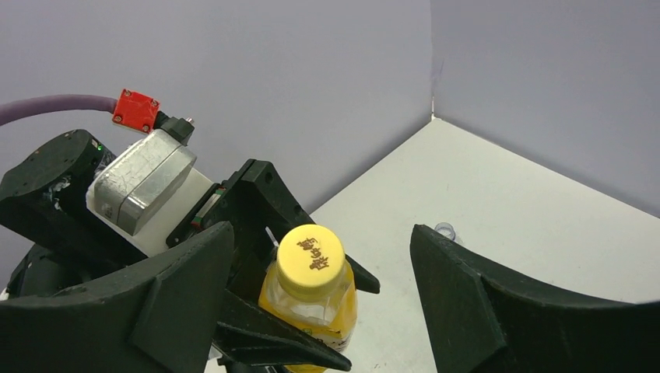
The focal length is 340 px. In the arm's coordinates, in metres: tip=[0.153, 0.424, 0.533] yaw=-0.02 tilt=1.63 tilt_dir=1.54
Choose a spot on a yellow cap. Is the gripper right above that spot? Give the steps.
Yellow cap: at (310, 252)
Going straight down, the gripper lands at: (323, 233)
Offset right in the image ≈ -0.007 m
Offset up in the image ≈ -0.008 m
Image right, in the arm's axes = (cos(yaw), sin(yaw)) = (cos(-0.02), sin(-0.02)) = (1.000, -0.020)
Image up, in the arm's axes = (-sin(yaw), cos(yaw)) = (0.020, 1.000)
Move = offset right × image right + offset up × image up = -0.007 × (1.000, -0.020) + (-0.008) × (0.020, 1.000) = (-0.007, -0.008) m
Target = tip + move = (0.153, 0.424) + (-0.007, -0.008) = (0.146, 0.416) m
Distance to move = √((-0.007)² + (-0.008)²) = 0.011 m
Lined up (within 0.02 m)? 0.011 < 0.02, so yes
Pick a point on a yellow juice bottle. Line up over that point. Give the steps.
Yellow juice bottle: at (308, 295)
Going straight down, the gripper lands at: (323, 233)
Offset right in the image ≈ -0.010 m
Offset up in the image ≈ -0.022 m
Image right, in the arm's axes = (cos(yaw), sin(yaw)) = (cos(-0.02), sin(-0.02)) = (1.000, -0.020)
Image up, in the arm's axes = (-sin(yaw), cos(yaw)) = (0.020, 1.000)
Move = offset right × image right + offset up × image up = -0.010 × (1.000, -0.020) + (-0.022) × (0.020, 1.000) = (-0.010, -0.022) m
Target = tip + move = (0.153, 0.424) + (-0.010, -0.022) = (0.143, 0.402) m
Distance to move = √((-0.010)² + (-0.022)²) = 0.024 m
Already lined up (within 0.02 m)? 0.024 ≥ 0.02, so no
